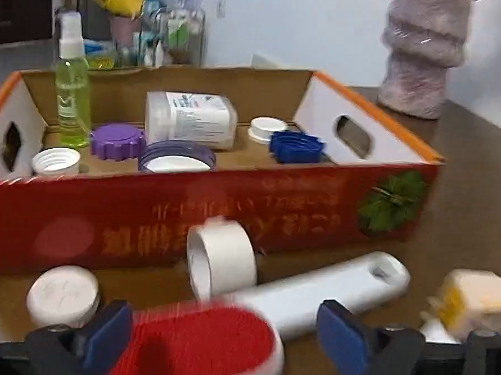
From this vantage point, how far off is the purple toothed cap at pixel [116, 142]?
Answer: The purple toothed cap at pixel [116, 142] lies at roughly 37 centimeters from the camera.
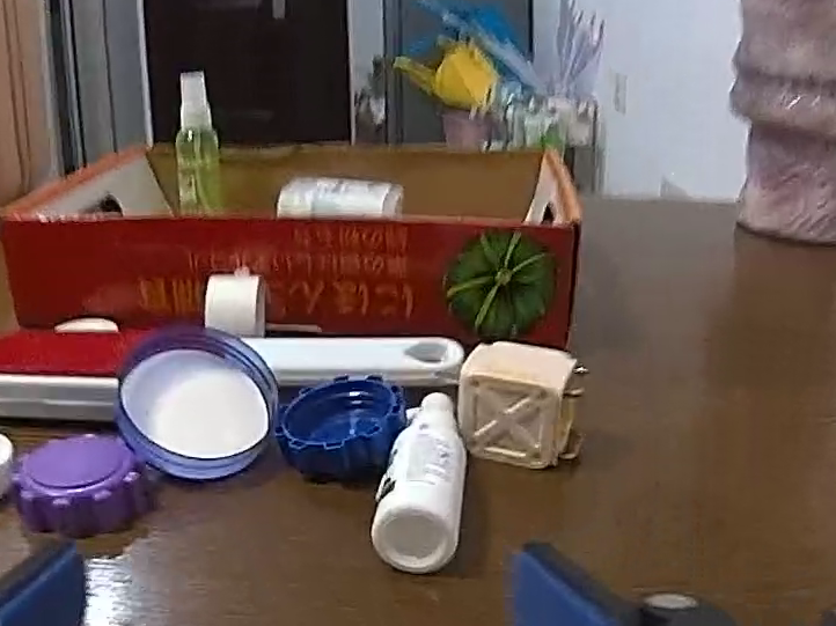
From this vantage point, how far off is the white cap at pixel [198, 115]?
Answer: The white cap at pixel [198, 115] lies at roughly 63 centimeters from the camera.
